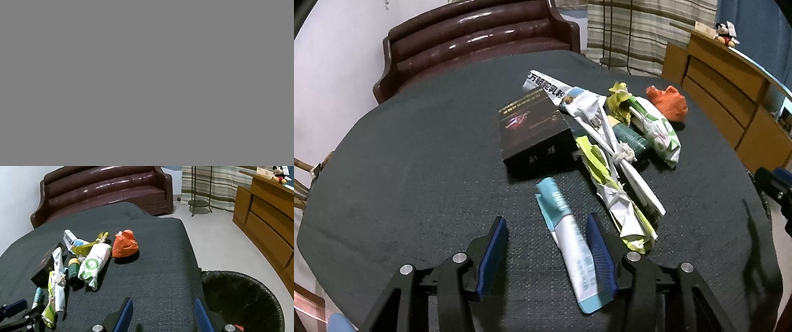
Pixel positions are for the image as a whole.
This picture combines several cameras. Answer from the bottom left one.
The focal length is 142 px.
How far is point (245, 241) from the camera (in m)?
1.212
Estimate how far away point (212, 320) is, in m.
0.082
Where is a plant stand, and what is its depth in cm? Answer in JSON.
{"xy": [200, 203], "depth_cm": 165.8}
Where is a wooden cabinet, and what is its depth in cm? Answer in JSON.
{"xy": [284, 232], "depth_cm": 72.9}
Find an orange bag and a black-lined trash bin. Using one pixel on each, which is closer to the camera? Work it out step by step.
Orange bag: pixel (125, 246), depth ≈ 20.2 cm
Black-lined trash bin: pixel (245, 296), depth ≈ 30.7 cm
Compare the depths: 20.2 < 30.7
Closer to the camera: orange bag
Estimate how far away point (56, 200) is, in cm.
138.6
